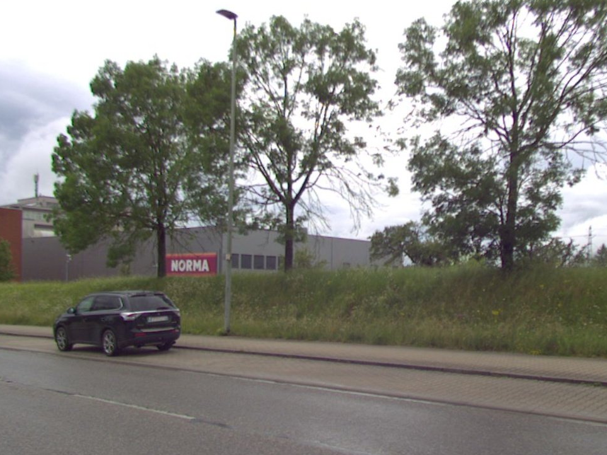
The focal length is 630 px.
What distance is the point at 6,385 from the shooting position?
35.9 feet

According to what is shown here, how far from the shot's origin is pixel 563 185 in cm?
1870

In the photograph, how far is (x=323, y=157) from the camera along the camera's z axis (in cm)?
2396

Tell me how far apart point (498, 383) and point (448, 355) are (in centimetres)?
341

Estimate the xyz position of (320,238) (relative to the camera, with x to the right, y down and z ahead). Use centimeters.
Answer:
(74, 46, 2675)

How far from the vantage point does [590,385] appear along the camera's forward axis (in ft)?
31.8

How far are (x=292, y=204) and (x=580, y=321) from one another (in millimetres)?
15163

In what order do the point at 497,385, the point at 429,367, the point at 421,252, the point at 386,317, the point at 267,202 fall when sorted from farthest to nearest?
the point at 421,252 > the point at 267,202 > the point at 386,317 > the point at 429,367 > the point at 497,385

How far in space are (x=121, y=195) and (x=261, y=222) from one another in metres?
13.1

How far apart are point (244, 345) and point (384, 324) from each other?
410cm

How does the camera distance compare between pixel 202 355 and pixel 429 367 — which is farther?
pixel 202 355

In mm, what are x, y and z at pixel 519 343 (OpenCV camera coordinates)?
(4998, 2596, 14045)

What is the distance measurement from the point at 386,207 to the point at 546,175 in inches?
376

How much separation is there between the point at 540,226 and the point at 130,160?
62.7 ft

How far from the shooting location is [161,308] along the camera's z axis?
54.6 ft

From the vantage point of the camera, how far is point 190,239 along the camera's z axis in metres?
39.8

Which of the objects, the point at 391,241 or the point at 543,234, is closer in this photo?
the point at 543,234

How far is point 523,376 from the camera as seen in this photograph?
10644mm

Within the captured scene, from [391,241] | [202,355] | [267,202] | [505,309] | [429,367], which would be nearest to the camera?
[429,367]

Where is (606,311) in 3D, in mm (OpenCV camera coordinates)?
(7765, 2067, 15454)

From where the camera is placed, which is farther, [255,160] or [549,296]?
[255,160]

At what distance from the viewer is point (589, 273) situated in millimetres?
17879

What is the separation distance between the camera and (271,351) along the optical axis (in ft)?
52.7
